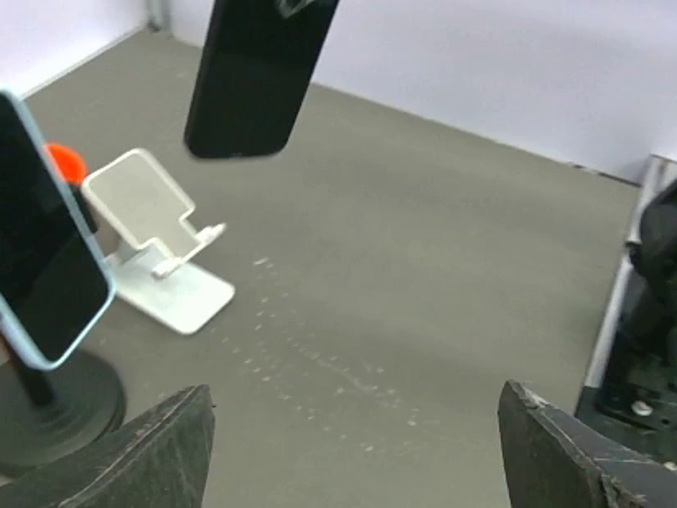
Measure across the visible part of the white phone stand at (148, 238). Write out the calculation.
Physical size: about 15.2 cm
Edges: (87, 178), (220, 308)
Size in the image = sqrt((220 - 87)^2 + (308 - 178)^2) = 186 px
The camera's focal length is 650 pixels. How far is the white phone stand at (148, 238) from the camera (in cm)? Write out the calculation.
Depth = focal length * physical size / size in the image = 650 * 15.2 / 186 = 53.1 cm
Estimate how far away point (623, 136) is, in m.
0.783
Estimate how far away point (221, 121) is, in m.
0.403
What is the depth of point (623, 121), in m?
0.771
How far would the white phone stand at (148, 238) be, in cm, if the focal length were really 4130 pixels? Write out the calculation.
Depth = focal length * physical size / size in the image = 4130 * 15.2 / 186 = 337.5 cm
